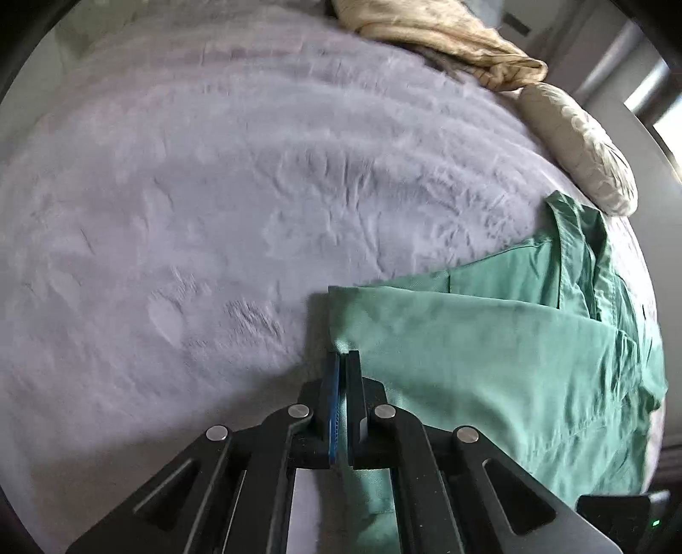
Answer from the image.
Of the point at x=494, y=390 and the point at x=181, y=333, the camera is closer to the point at x=181, y=333.
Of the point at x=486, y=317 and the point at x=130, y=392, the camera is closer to the point at x=130, y=392.
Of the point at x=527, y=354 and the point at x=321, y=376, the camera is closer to the point at x=321, y=376.
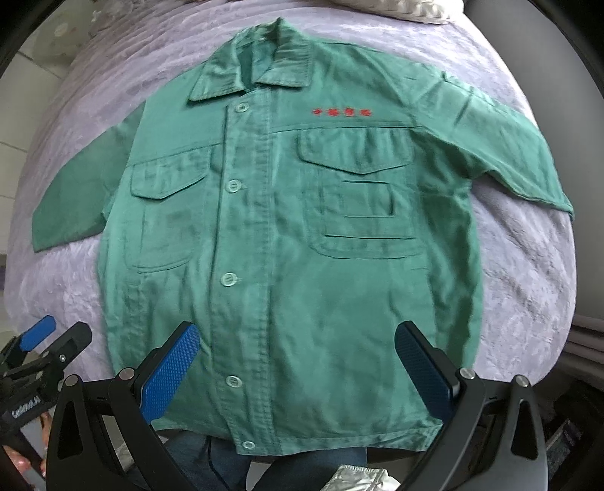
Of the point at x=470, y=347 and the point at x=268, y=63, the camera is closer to the point at x=470, y=347.
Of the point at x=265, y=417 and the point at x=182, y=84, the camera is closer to the point at x=265, y=417.
